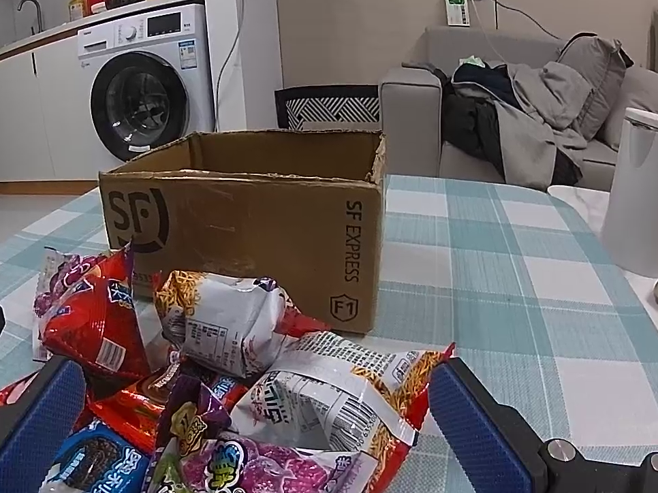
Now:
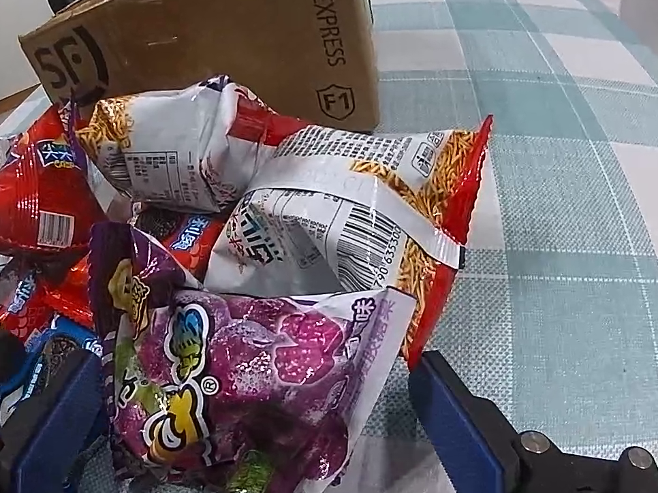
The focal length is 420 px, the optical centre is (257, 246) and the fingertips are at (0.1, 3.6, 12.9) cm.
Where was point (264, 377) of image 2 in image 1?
out of view
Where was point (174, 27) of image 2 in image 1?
[234, 219]
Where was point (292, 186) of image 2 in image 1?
[309, 375]
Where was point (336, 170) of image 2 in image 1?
[341, 371]
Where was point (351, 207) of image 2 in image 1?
[347, 397]
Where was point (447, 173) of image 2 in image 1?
[415, 381]
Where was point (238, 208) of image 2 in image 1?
[263, 380]
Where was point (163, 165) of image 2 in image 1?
[214, 335]
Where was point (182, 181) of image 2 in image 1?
[225, 351]
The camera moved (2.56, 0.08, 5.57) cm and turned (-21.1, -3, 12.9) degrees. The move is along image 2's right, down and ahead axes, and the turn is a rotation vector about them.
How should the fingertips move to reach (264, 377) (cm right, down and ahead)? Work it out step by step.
In image 1: out of view, so can't triangulate
Estimated depth: about 9.2 cm
Right of the camera: about 0.2 cm
Down from the camera: about 3.0 cm
From the fingertips = (right, down, depth) - fingertips = (0.2, 3.0, 9.2) - (0.1, 3.6, 12.9) = (0.1, -0.6, -3.7) cm
Between the fingers? maybe
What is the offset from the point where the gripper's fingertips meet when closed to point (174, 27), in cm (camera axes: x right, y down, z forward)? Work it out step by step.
In image 1: (234, 219)
Lens distortion: too large to triangulate
Estimated depth: about 17.9 cm
Right of the camera: about -4.0 cm
Down from the camera: about -10.5 cm
From the fingertips = (right, down, depth) - fingertips = (-4.0, -10.5, 17.9) - (0.1, 3.6, 12.9) = (-4.1, -14.1, 5.0) cm
Between the fingers? no
